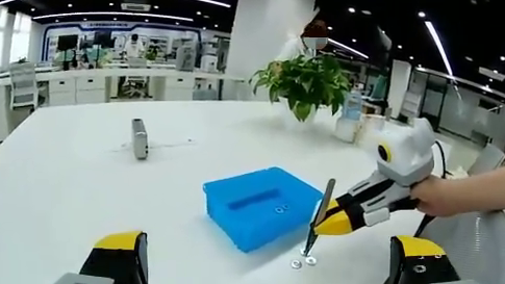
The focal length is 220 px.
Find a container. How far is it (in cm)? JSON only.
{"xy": [260, 206], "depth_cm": 37.4}
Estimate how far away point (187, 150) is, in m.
0.55
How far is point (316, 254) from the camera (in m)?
0.28
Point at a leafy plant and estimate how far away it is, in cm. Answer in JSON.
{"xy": [311, 83], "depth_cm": 78.1}
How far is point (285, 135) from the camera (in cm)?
81.2
